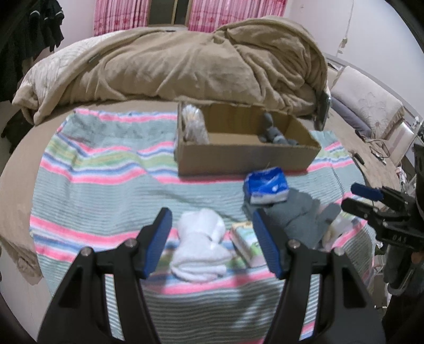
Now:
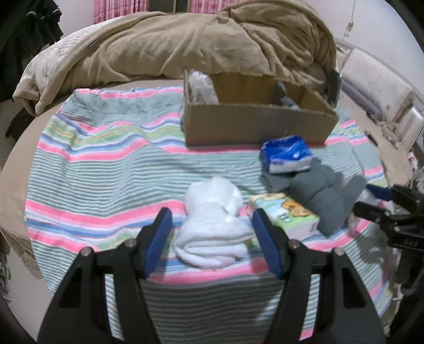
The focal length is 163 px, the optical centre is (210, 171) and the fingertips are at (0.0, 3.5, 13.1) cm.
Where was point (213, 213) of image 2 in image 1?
[200, 241]
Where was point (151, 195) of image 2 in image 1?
[149, 221]
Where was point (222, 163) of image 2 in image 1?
[210, 194]
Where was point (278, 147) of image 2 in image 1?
[259, 180]
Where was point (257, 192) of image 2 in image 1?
[239, 220]
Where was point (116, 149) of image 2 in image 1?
[116, 174]
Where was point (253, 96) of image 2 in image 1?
[241, 126]
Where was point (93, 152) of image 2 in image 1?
[94, 175]
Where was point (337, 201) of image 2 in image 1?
[311, 227]
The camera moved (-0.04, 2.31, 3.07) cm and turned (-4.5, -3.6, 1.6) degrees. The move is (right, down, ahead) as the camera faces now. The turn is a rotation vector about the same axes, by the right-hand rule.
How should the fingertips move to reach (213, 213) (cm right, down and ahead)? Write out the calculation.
Match in image 1: (200, 241)
Lens distortion: too large to triangulate
Estimated depth ≈ 11.2 cm
Right of the camera = (x - centre x) * depth / focal length = (213 - 210) * 11.2 / 163 = 0.2 cm
Down from the camera = (y - centre y) * depth / focal length = (213 - 171) * 11.2 / 163 = 2.9 cm
Offset = (right, down, depth) - fingertips = (0.2, 2.9, 11.2) - (0.0, 3.5, 13.1) = (0.2, -0.6, -1.9) cm
Between the fingers? yes
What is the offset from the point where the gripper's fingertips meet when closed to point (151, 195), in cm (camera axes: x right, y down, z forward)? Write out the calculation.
Match in image 1: (149, 221)
Lens distortion: too large to triangulate
Estimated depth ≈ 15.4 cm
Right of the camera ≈ -5.9 cm
Down from the camera ≈ 2.5 cm
Offset = (right, down, depth) - fingertips = (-5.9, 2.5, 15.4) - (0.0, 3.5, 13.1) = (-5.9, -1.0, 2.3) cm
Between the fingers? no
